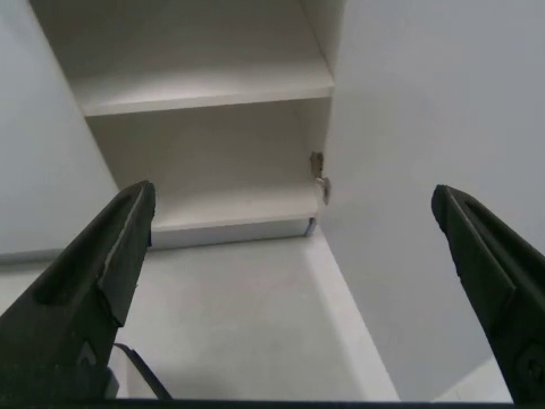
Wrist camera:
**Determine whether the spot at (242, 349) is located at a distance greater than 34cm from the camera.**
Yes.

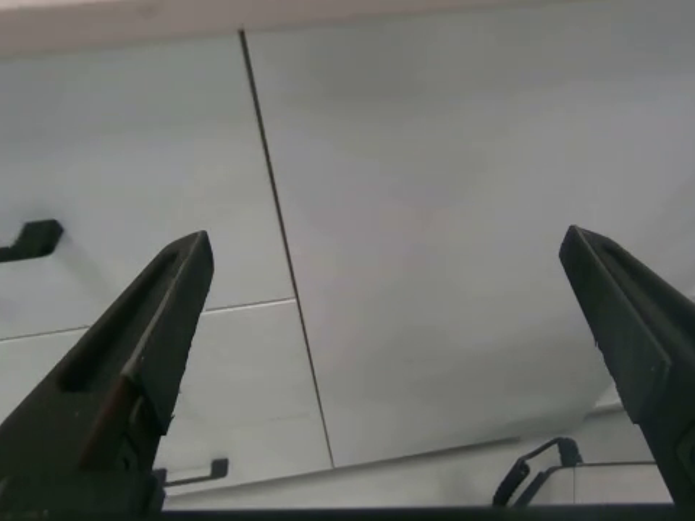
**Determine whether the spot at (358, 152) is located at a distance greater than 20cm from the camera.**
Yes.

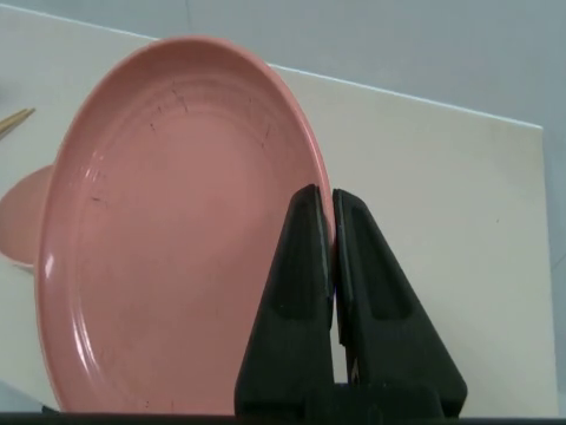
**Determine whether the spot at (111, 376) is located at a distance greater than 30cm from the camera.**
No.

